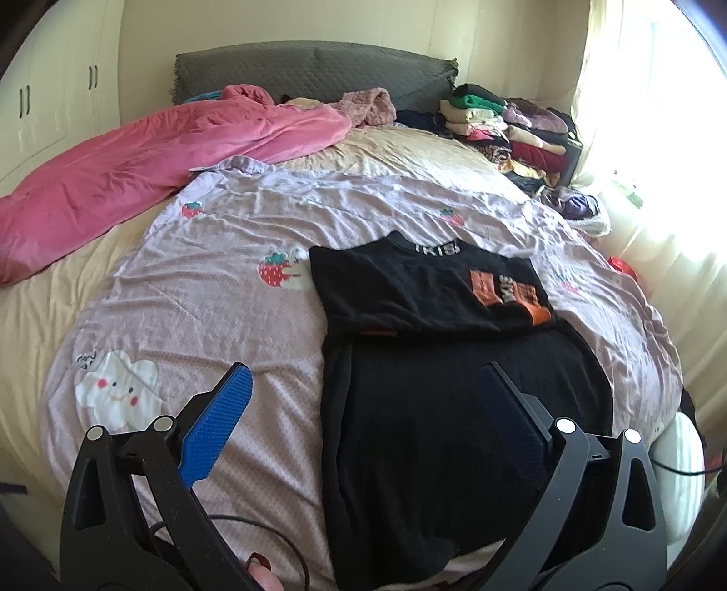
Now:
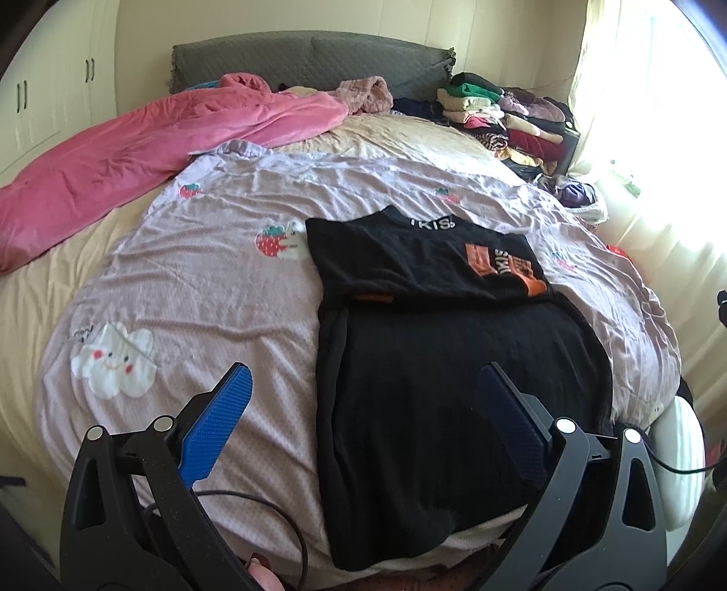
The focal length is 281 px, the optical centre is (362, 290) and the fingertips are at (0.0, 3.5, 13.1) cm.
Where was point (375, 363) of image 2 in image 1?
[379, 402]
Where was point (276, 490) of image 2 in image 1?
[283, 522]
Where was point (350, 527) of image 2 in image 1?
[353, 556]
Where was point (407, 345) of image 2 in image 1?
[411, 383]
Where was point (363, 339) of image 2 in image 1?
[368, 378]
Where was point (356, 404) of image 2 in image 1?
[360, 443]
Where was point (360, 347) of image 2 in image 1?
[364, 386]
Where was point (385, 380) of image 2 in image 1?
[389, 419]
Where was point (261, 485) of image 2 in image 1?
[268, 517]
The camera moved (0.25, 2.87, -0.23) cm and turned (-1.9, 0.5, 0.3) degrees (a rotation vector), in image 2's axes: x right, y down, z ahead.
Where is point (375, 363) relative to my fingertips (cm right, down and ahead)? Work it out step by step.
Match in image 1: (379, 402)
Lens distortion: too large to triangulate
Depth ≈ 25.2 cm
Right of the camera ≈ 1.1 cm
Down from the camera ≈ 6.7 cm
Offset = (right, down, depth) - fingertips = (1.1, 6.7, 25.2) - (0.0, 3.5, 13.1) = (1.1, 3.2, 12.1) cm
Would closing now pinch that exact spot? no
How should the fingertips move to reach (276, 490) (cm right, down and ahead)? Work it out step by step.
Match in image 1: (283, 522)
Lens distortion: too large to triangulate
Depth ≈ 17.5 cm
Right of the camera ≈ -6.9 cm
Down from the camera ≈ 16.1 cm
Offset = (right, down, depth) - fingertips = (-6.9, 16.1, 17.5) - (0.0, 3.5, 13.1) = (-6.9, 12.6, 4.4) cm
Would closing now pinch that exact spot? no
